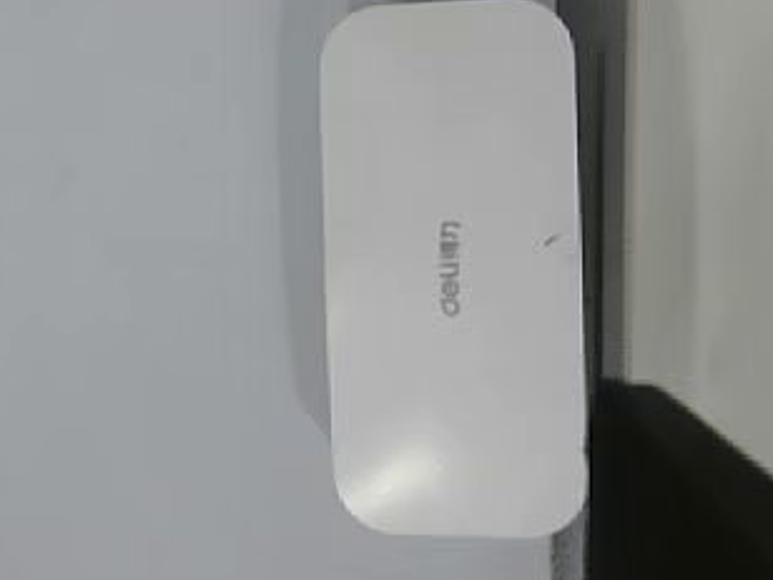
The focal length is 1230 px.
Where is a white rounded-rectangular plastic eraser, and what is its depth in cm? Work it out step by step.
Location: (447, 96)
Endpoints: (445, 4), (461, 534)
Apparent span = sqrt((461 - 445)^2 + (534 - 4)^2) = 530 px
True span ≈ 13.5 cm
Depth = focal length * true span / apparent span = 1230 * 13.5 / 530 = 31.3 cm
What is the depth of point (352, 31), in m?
0.320
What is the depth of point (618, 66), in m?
0.323
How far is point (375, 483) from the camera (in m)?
0.317
